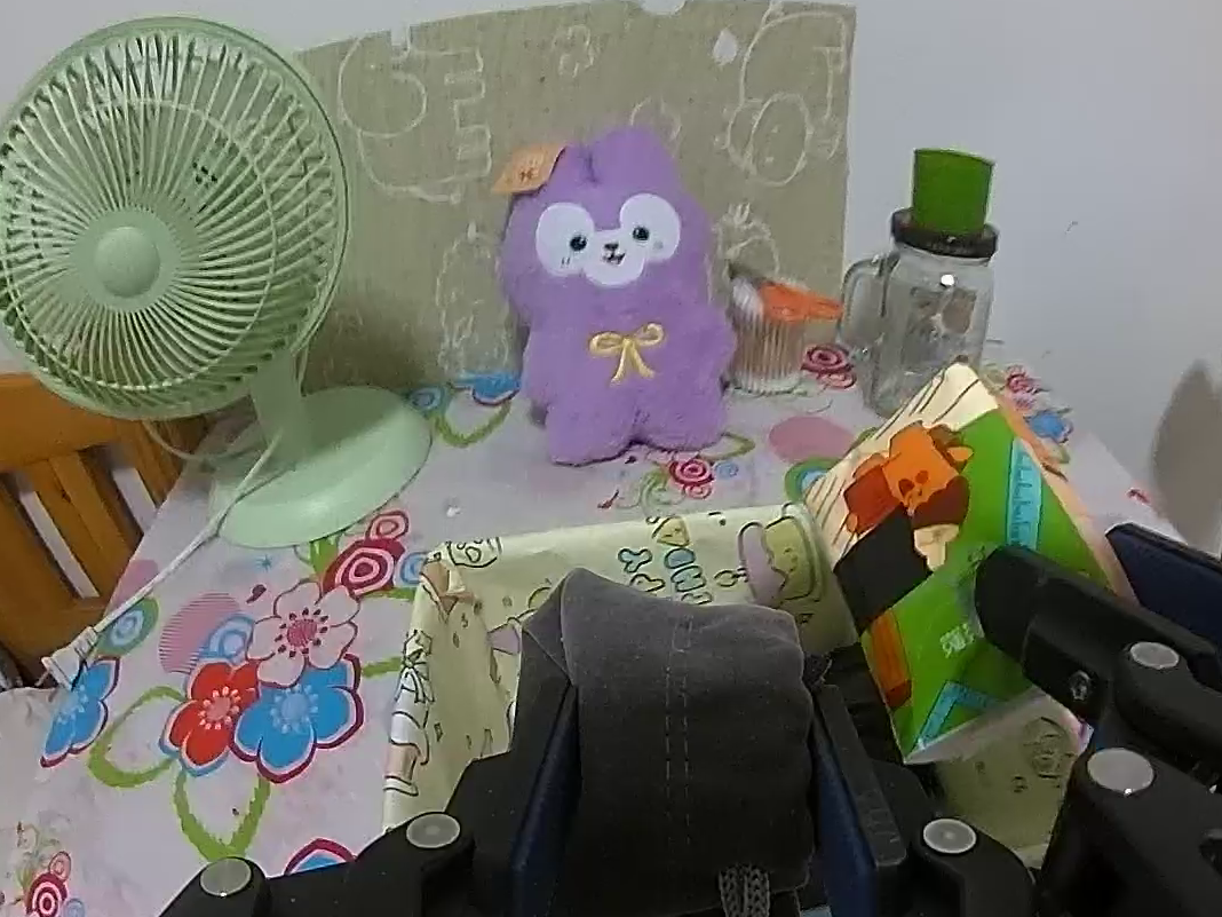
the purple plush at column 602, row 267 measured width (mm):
123
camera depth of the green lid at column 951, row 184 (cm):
37.8
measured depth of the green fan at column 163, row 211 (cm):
22.7
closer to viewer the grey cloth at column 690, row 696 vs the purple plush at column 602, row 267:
grey cloth
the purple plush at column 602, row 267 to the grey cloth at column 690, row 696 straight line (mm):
355
